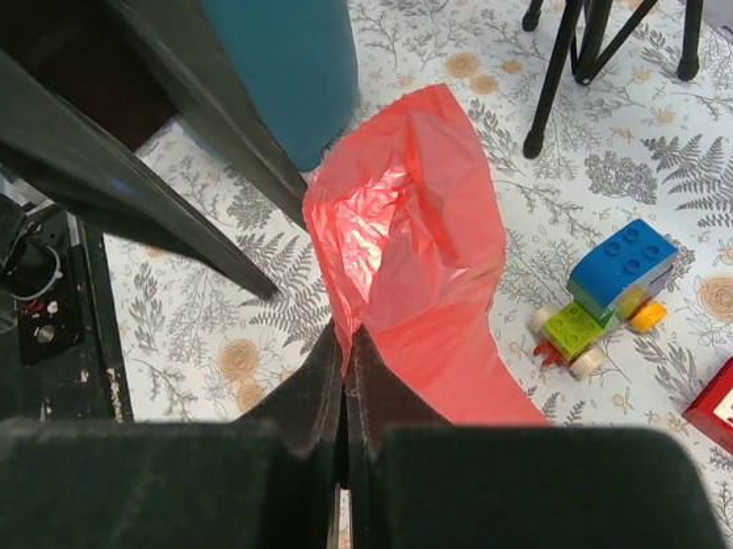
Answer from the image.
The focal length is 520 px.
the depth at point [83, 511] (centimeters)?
3.1

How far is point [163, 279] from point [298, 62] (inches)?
10.5

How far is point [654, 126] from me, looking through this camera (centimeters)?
51.3

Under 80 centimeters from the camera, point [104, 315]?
Yes.

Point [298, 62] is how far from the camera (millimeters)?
448

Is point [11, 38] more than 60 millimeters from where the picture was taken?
Yes.

